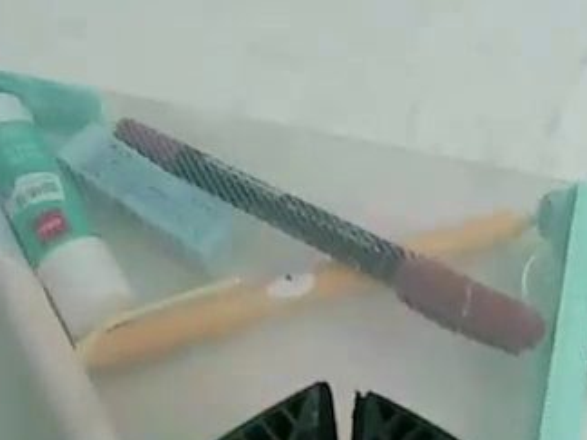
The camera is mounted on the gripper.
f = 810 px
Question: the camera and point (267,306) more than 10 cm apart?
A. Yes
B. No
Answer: A. Yes

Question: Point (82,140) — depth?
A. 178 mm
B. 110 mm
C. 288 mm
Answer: C. 288 mm

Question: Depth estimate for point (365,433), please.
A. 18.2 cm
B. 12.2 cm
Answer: B. 12.2 cm

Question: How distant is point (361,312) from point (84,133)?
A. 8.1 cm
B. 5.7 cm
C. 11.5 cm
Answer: C. 11.5 cm

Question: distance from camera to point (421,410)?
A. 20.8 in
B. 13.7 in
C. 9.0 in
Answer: C. 9.0 in

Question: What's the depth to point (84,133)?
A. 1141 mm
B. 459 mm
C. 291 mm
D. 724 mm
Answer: C. 291 mm

